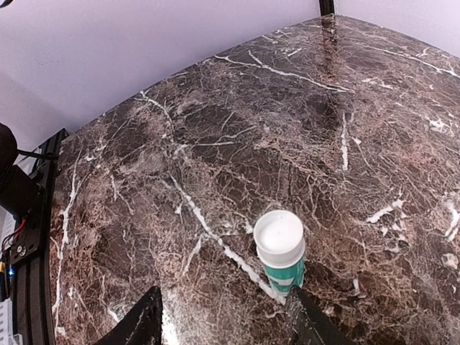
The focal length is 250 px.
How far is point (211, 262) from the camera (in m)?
0.184
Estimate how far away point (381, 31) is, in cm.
37.7
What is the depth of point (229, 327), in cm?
14.7
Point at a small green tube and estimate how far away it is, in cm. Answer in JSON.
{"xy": [282, 253], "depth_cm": 9.8}
